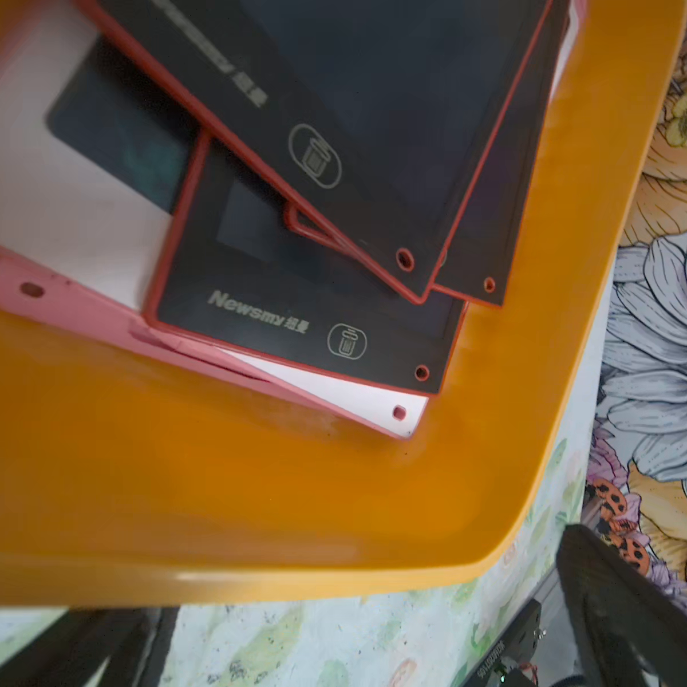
(1) My fingers vs the top tablet @ (x=352, y=96): how far apart, left to right?
Solution: Left: 0.8 cm.
(2) How far forward of the tool tip is the top tablet @ (x=352, y=96), along the tool axis?
[A] 4.4 cm
[B] 8.8 cm
[C] 17.3 cm
[D] 34.2 cm
Solution: [B]
